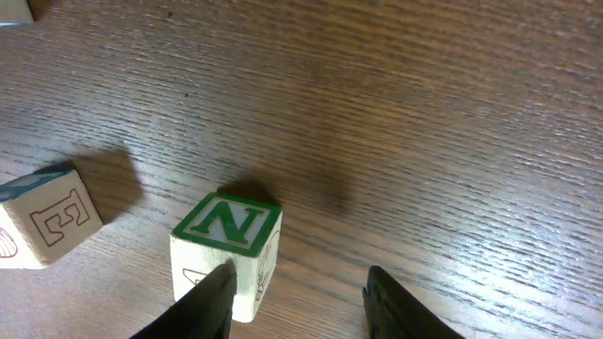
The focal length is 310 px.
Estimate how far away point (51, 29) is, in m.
0.11
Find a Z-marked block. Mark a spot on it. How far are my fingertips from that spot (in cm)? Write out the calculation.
Where the fingertips would meet: at (298, 280), depth ≈ 9.5 cm
Z-marked block: at (49, 217), depth ≈ 12.0 cm
Ahead = object depth - fingertip depth = 12.0 - 9.5 = 2.5 cm
Right of the fingertips ≈ -9.9 cm
Down from the fingertips ≈ -1.6 cm
Straight-line distance = sqrt(ahead^2 + right^2 + down^2) = sqrt(2.5^2 + (-9.9)^2 + (-1.6)^2) = 10.3 cm
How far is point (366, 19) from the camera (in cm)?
8.5
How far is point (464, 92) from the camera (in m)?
0.09
